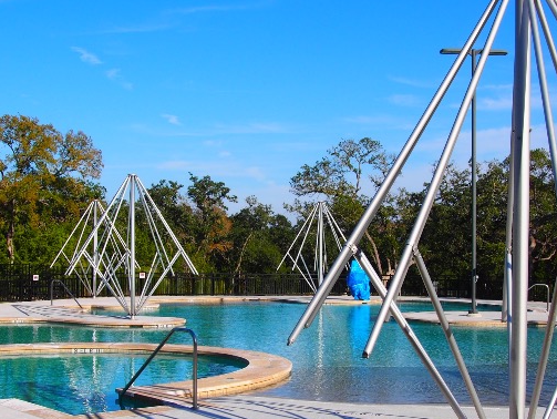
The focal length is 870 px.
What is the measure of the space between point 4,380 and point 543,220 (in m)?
30.5

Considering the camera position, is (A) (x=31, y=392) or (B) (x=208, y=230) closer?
(A) (x=31, y=392)

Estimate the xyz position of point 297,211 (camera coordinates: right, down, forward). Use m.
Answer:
(1.12, 0.12, 51.59)

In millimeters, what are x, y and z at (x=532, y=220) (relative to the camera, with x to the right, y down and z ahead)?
(11424, 481, 38955)

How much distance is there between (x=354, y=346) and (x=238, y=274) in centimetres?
2287

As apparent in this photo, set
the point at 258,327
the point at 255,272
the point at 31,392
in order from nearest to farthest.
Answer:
the point at 31,392 → the point at 258,327 → the point at 255,272

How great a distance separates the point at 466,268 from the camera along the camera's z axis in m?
40.9

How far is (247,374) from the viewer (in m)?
12.3

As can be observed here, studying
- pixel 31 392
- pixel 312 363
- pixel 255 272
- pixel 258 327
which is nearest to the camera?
pixel 31 392

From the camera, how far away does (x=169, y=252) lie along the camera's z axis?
139ft

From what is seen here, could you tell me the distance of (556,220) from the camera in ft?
127

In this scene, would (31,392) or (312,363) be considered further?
(312,363)

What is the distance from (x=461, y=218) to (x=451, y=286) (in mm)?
3319

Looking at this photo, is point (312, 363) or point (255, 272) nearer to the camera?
point (312, 363)

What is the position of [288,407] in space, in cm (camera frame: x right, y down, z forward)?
(12, 230, 1002)

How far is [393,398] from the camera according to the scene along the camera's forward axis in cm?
1174

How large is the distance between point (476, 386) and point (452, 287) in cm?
2951

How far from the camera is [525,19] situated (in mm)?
6089

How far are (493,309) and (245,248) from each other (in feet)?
64.3

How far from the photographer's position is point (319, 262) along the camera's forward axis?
33.9 m

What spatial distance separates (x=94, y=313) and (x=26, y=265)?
31.7ft

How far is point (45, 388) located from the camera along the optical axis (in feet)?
42.3

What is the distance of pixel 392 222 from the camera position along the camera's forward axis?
149 ft
